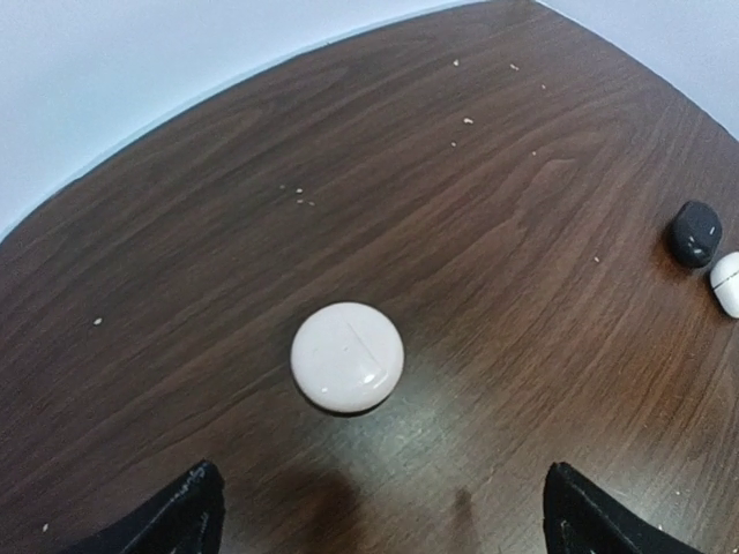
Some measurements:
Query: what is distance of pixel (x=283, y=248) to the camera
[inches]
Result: approximately 8.2in
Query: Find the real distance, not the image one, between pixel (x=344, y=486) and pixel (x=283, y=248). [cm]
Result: approximately 12.6cm
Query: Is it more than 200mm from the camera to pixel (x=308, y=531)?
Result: no
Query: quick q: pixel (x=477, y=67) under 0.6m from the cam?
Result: yes
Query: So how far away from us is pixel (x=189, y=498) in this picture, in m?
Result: approximately 0.075m
